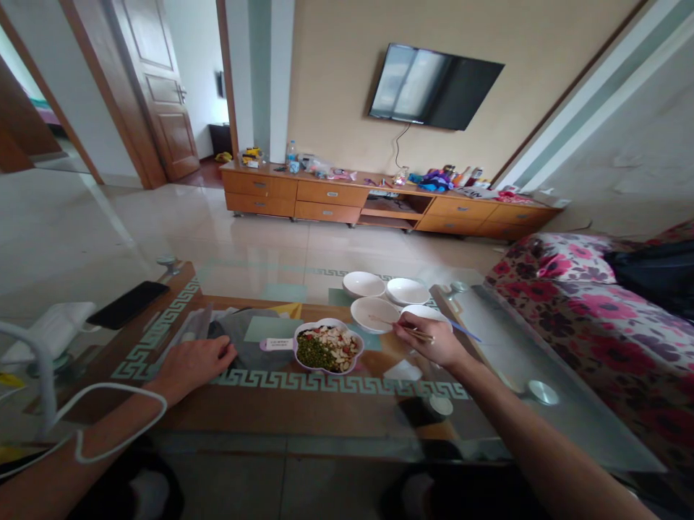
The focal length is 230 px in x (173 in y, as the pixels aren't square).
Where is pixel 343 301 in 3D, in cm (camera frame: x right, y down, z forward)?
(-1.4, 16.0, 65.0)

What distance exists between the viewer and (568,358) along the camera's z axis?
1.035 metres

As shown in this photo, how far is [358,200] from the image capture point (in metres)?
1.755

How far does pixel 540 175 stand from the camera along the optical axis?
226.5cm

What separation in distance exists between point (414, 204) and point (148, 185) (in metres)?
2.548

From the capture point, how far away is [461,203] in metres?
1.897

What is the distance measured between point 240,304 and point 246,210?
3.808 feet

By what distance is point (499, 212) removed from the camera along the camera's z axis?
6.735 feet

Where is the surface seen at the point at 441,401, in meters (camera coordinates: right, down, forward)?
(0.219, 0.449, 0.566)

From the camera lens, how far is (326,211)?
1.771m

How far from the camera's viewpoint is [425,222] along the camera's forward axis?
78.16 inches

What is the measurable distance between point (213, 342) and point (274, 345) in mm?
111

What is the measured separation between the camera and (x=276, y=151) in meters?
1.739

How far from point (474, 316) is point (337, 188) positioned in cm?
135.4

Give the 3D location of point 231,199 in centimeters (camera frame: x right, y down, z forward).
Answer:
(-89.4, -61.7, 163.6)

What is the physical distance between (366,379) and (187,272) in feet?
2.267

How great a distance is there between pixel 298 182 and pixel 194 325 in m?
1.346

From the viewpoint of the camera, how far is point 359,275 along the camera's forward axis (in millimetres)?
645
